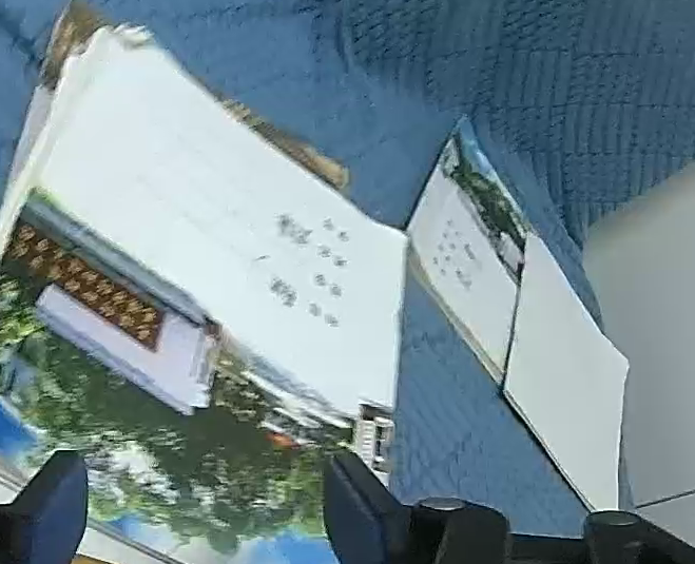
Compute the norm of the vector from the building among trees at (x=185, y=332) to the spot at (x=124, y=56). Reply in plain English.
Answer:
It comes to 120 mm.
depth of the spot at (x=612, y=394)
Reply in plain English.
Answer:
Approximately 671 mm.
